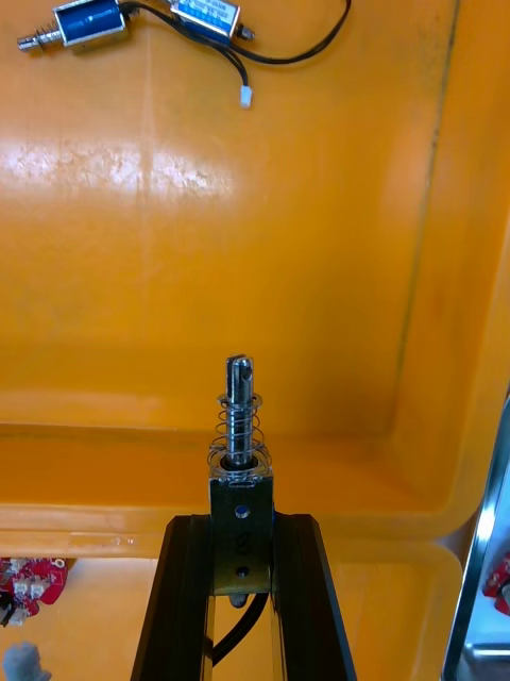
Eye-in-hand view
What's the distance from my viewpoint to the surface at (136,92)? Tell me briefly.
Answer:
The range from the camera to the surface at (136,92) is 20.8 cm.
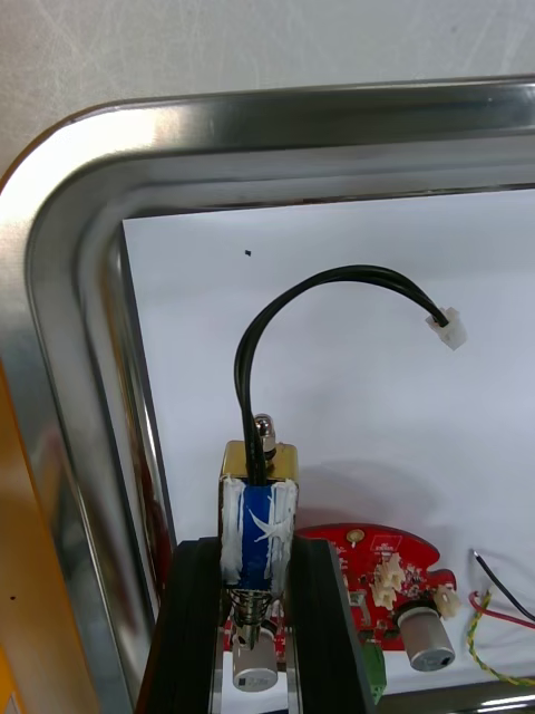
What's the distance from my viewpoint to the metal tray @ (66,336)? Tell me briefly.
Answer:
The range from the camera to the metal tray @ (66,336) is 11.0 cm.
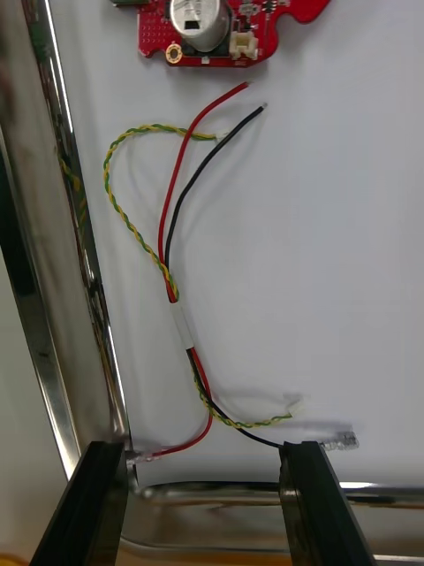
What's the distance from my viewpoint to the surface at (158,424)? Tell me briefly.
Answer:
The range from the camera to the surface at (158,424) is 18.6 cm.
